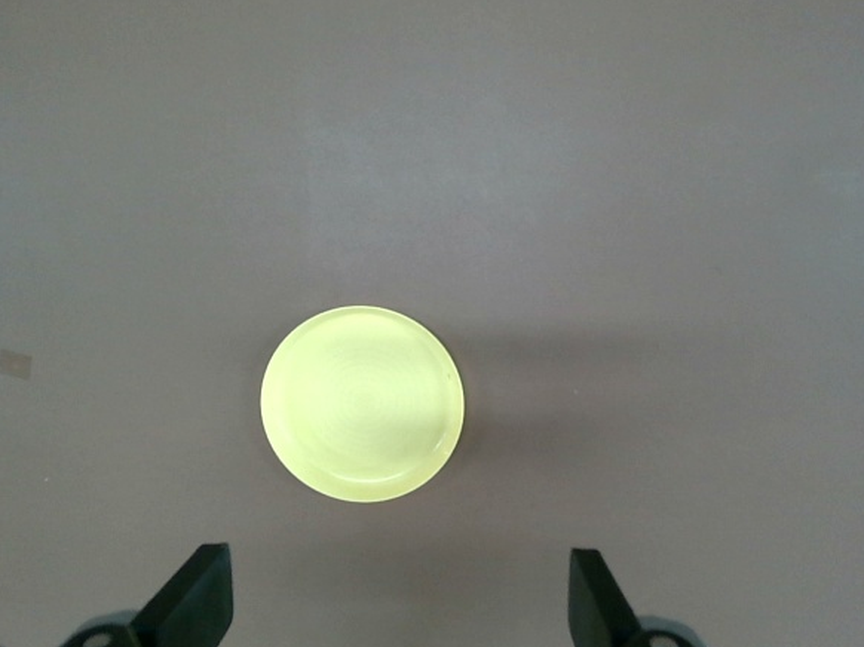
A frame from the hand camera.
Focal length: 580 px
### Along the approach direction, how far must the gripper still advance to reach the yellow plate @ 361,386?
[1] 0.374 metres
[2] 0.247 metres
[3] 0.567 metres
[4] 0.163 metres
1

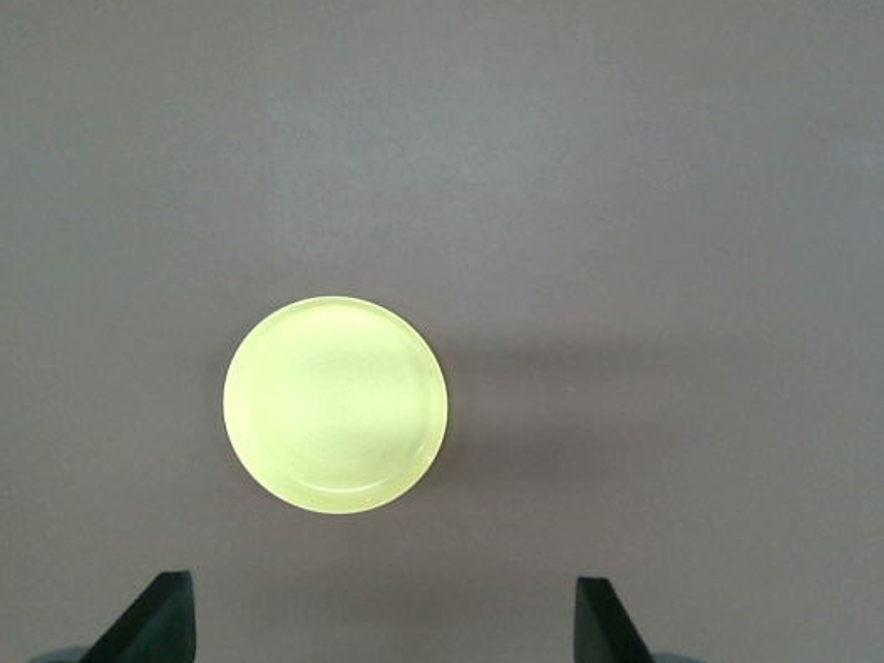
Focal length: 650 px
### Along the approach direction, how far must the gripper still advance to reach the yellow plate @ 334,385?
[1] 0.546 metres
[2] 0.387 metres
2

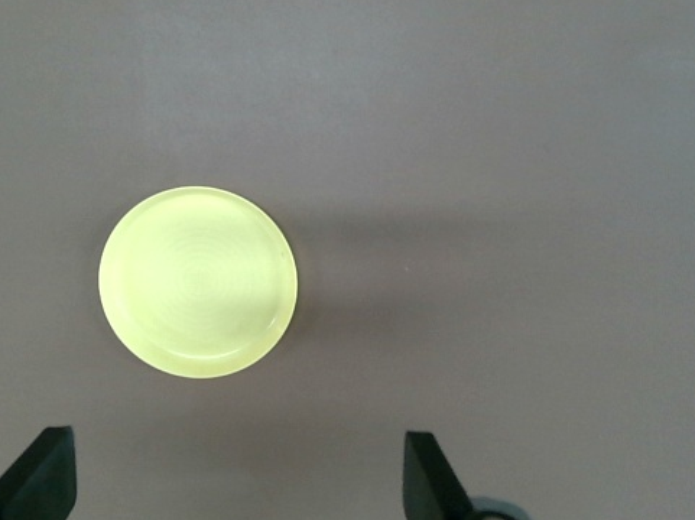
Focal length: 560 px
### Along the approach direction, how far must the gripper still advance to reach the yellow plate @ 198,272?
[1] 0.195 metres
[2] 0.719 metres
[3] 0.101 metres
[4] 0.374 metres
4

